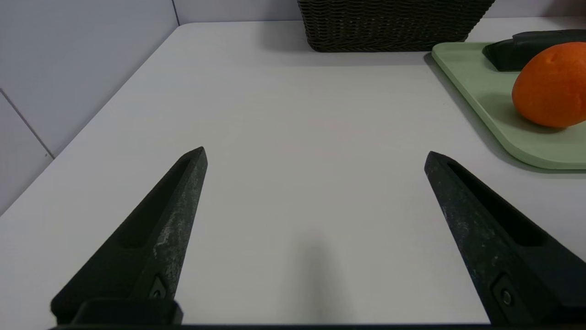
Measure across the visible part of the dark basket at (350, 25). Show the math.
True span ≈ 24.0 cm
Edge pixels: (305, 25), (474, 25)
Apparent span = 474 - 305 = 169 px
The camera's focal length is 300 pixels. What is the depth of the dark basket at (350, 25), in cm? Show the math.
Distance from the camera = focal length * true span / apparent span = 300 * 24.0 / 169 = 42.6 cm
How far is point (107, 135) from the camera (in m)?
0.30
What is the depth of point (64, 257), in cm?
19.8
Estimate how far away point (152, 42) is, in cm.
46.5
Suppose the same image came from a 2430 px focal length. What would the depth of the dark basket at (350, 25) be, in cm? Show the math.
Distance from the camera = focal length * true span / apparent span = 2430 * 24.0 / 169 = 345.1 cm
